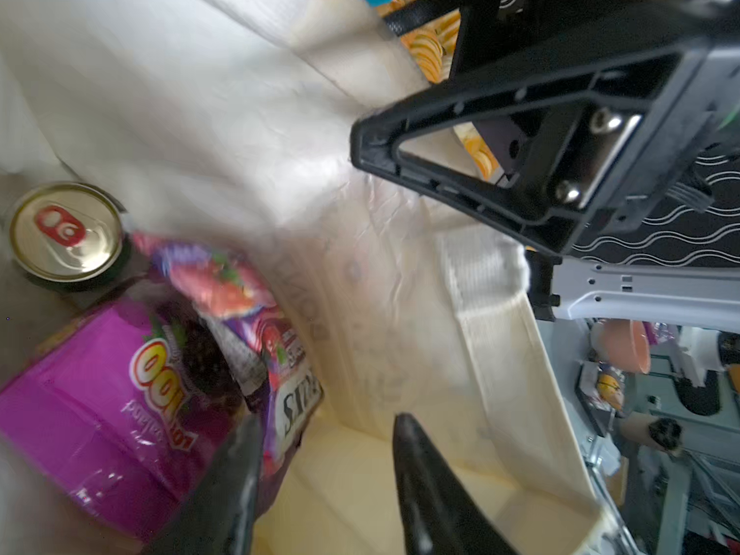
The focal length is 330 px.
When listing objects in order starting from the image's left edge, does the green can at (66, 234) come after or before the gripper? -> before
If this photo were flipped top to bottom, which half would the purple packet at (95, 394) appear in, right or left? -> left
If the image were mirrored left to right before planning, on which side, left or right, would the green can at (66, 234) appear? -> right
